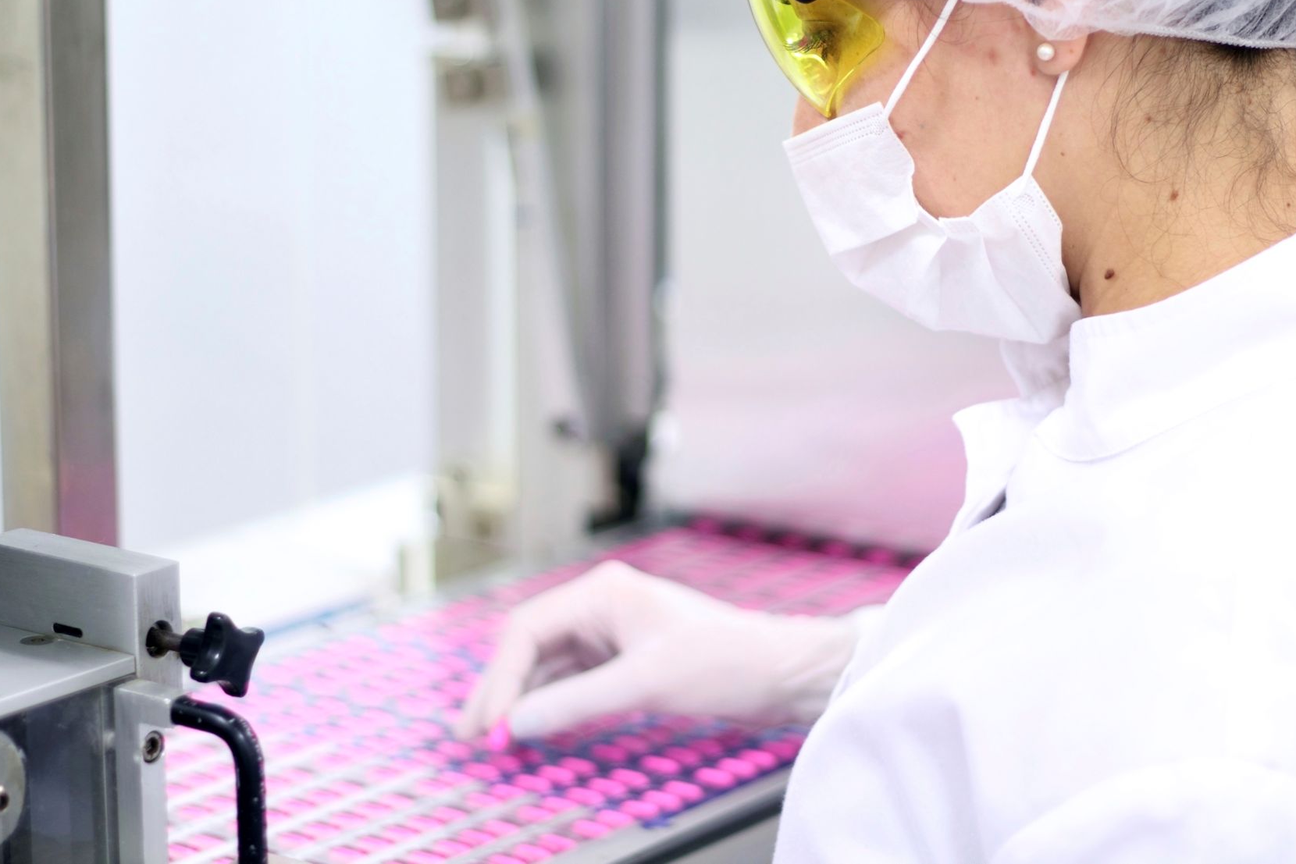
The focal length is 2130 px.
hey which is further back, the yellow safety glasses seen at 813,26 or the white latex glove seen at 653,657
the white latex glove
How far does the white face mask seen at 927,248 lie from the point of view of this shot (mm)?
~818 mm
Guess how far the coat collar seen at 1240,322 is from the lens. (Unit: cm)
~73.9 cm
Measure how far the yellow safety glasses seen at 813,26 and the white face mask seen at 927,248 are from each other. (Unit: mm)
~96 mm
